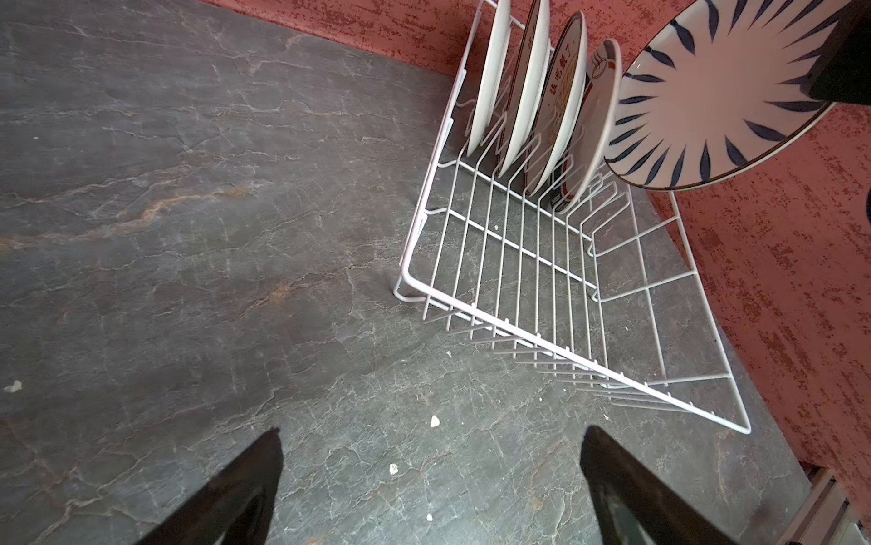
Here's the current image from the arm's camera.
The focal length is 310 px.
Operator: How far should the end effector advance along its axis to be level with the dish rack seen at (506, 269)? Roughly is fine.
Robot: 28 centimeters
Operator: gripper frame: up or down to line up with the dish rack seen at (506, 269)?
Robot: down
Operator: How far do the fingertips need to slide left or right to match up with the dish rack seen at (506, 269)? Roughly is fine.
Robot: right by 10 centimeters
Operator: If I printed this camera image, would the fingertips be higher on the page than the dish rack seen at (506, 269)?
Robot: no
